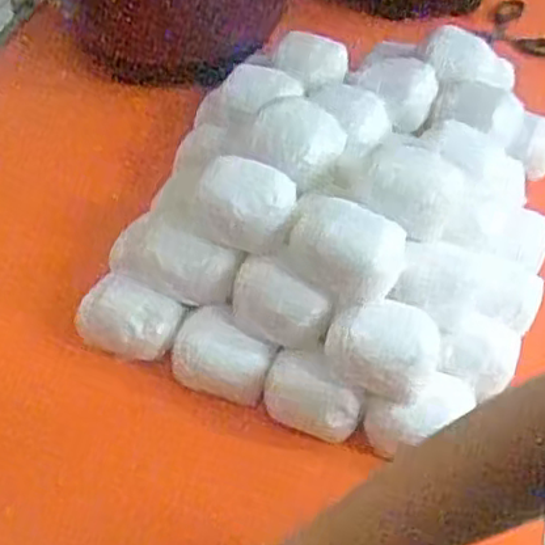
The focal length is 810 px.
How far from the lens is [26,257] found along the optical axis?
801mm

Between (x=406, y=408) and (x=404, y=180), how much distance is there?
0.168 m

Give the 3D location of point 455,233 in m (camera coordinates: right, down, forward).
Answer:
(0.139, -0.029, 0.619)

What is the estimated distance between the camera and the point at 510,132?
738 millimetres

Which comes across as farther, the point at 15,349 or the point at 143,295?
the point at 15,349

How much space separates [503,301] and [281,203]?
0.189m

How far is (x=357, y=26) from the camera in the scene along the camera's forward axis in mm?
740

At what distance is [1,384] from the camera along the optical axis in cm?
78.1

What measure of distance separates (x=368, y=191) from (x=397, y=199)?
0.025 metres

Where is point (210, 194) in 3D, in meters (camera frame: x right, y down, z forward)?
(-0.046, -0.057, 0.591)

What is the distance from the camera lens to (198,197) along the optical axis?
59.2cm

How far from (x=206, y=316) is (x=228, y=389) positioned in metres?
0.059

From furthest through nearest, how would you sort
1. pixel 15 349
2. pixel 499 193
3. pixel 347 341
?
pixel 15 349 > pixel 499 193 > pixel 347 341

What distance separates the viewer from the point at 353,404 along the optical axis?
57.7 centimetres

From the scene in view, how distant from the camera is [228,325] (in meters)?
0.601

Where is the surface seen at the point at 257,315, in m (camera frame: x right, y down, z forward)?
(-0.011, 0.031, 0.591)

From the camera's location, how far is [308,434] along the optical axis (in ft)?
1.950

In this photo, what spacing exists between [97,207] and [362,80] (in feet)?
0.975

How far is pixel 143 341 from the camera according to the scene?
61.3cm

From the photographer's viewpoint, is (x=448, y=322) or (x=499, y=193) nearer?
(x=448, y=322)

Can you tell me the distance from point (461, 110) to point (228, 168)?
0.251m

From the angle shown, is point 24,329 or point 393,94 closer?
point 393,94

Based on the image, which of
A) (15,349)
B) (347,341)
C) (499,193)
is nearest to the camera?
(347,341)
